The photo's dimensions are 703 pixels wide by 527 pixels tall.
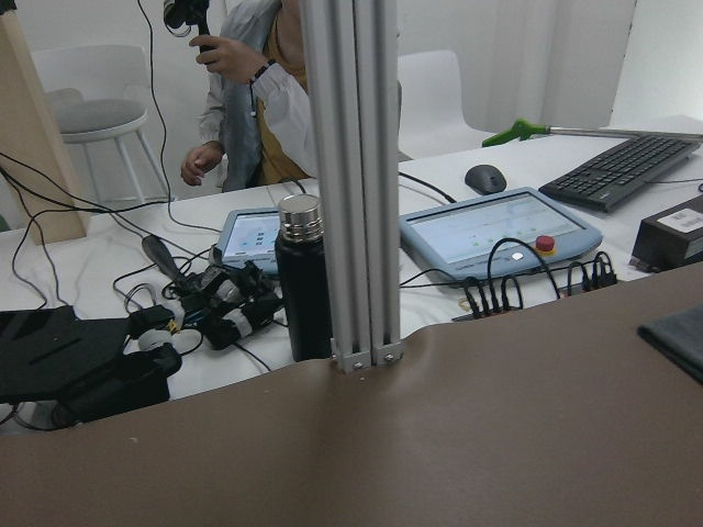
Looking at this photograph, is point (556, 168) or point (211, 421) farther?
point (556, 168)

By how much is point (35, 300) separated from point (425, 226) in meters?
0.618

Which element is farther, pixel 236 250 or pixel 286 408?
pixel 236 250

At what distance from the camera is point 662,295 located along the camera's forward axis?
548 millimetres

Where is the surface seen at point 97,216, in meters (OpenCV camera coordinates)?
(-0.447, -0.087, 0.896)

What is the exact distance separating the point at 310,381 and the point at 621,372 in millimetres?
285

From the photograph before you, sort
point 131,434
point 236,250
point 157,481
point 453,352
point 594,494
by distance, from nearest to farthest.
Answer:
point 594,494 < point 157,481 < point 131,434 < point 453,352 < point 236,250

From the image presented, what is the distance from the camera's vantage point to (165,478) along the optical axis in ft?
1.330

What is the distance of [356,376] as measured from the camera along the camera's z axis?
47.5 centimetres

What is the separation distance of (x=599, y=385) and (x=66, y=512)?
452 mm

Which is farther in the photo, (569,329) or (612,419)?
(569,329)

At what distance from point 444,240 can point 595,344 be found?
337mm

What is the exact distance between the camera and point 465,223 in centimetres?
82.6

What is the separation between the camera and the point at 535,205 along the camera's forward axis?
853 mm

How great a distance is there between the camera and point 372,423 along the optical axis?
1.429 ft

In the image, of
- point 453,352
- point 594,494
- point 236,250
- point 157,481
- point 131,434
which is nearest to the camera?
point 594,494

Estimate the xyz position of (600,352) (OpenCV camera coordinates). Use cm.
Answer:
(23.7, 8.3, 48.7)

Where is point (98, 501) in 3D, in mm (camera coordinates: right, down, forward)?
(-197, 182, 395)

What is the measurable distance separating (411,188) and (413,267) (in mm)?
223

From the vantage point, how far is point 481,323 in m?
0.526

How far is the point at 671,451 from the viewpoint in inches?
15.71

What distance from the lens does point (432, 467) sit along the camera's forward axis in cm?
40.0

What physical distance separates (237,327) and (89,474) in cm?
24.9
